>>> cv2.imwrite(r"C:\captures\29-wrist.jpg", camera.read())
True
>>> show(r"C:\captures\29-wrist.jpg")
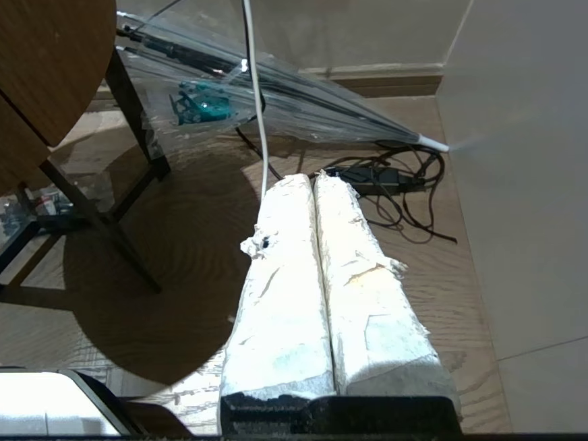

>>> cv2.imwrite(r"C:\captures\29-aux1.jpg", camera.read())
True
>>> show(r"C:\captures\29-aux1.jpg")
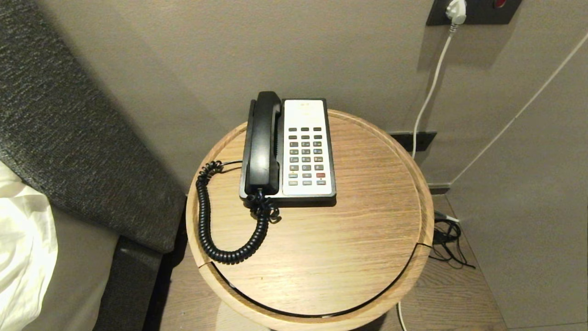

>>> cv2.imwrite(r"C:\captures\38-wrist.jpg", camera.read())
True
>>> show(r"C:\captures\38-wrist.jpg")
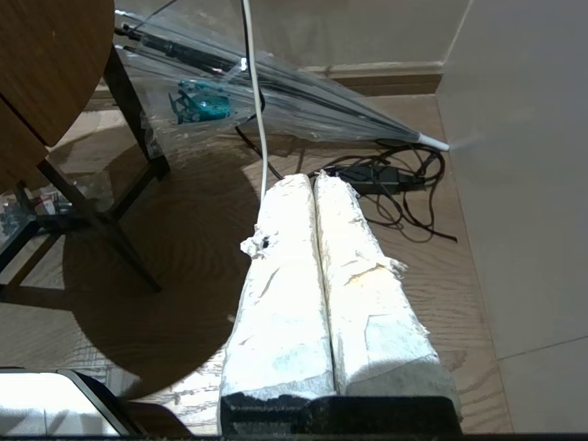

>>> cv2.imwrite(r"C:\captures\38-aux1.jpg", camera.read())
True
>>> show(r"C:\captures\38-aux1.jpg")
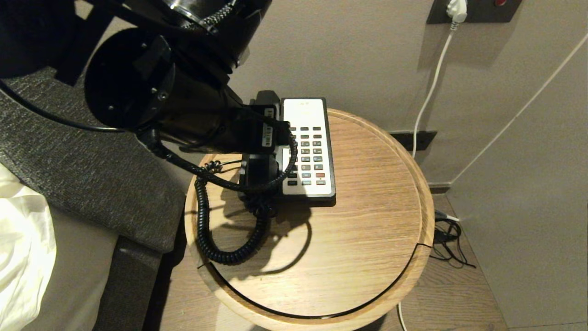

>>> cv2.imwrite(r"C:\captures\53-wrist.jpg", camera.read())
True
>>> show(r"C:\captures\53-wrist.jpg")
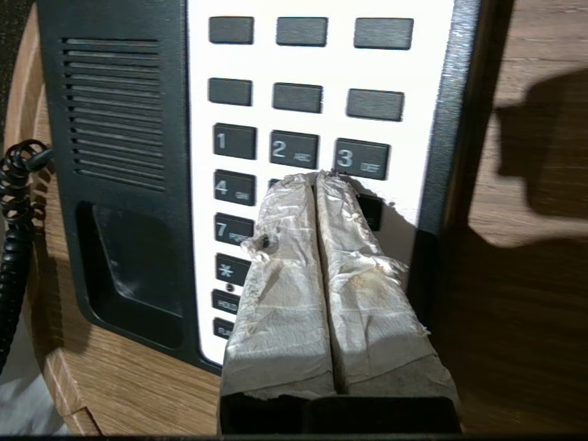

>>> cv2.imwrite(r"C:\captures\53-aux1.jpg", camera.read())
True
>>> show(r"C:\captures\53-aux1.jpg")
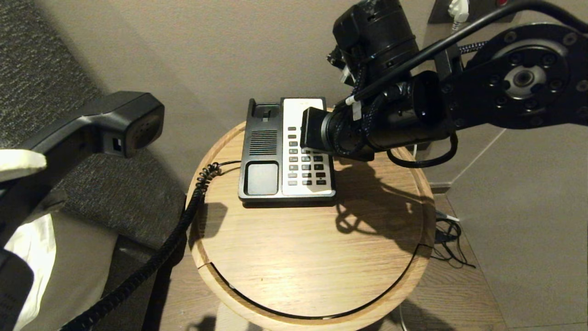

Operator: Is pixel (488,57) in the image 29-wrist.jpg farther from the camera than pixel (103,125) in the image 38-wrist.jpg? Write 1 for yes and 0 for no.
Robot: 0
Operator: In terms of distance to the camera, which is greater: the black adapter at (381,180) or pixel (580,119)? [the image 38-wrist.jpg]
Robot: the black adapter at (381,180)
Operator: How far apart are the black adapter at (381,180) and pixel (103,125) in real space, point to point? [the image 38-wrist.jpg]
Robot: about 552 mm
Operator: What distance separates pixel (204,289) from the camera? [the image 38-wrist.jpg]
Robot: about 713 mm
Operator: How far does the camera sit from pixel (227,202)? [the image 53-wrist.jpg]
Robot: about 142 mm
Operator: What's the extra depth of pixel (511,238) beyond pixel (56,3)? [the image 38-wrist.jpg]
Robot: about 324 mm
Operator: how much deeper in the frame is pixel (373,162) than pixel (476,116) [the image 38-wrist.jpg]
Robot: about 110 mm
